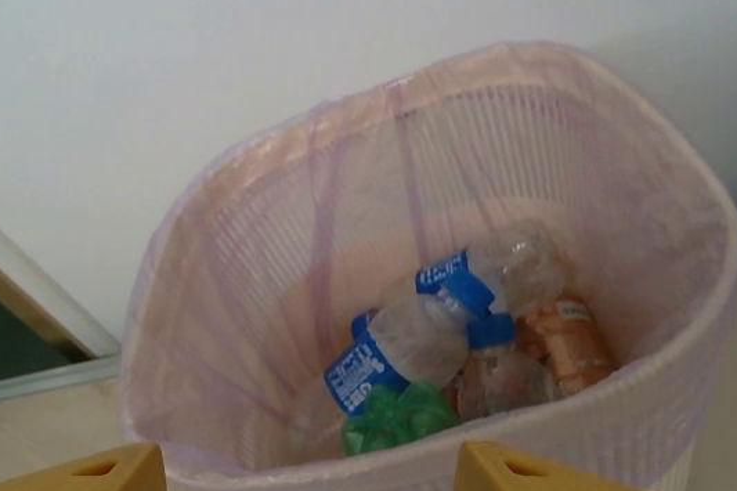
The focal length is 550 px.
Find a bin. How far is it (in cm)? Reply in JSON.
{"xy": [212, 286], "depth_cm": 33.8}
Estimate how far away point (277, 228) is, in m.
0.39
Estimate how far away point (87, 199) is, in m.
0.68
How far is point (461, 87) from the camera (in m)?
0.33
